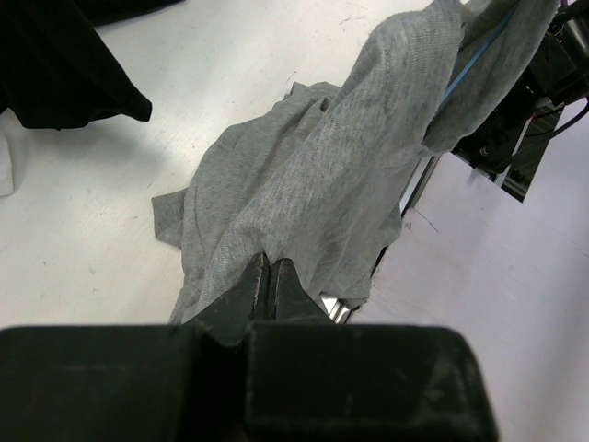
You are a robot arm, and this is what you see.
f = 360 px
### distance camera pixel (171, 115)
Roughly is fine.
Around 40 centimeters.

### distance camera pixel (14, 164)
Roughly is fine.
Around 36 centimeters.

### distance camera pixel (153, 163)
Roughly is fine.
Around 39 centimeters.

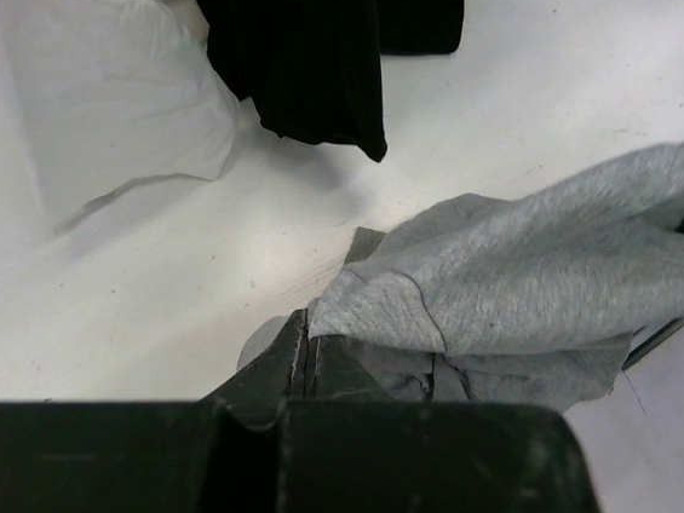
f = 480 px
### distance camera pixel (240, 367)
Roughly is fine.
Around 41 centimeters.

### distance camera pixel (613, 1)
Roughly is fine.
Around 56 centimeters.

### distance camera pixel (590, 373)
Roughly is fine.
Around 39 centimeters.

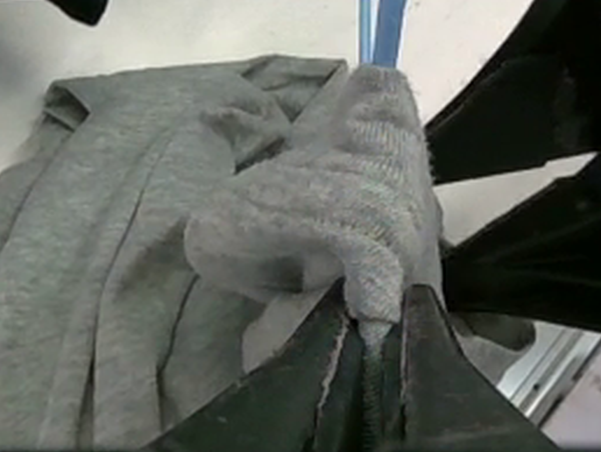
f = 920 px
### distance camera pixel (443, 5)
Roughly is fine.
Around 51 centimeters.

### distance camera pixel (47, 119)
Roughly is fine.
Around 43 centimeters.

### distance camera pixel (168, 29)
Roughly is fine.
Around 47 centimeters.

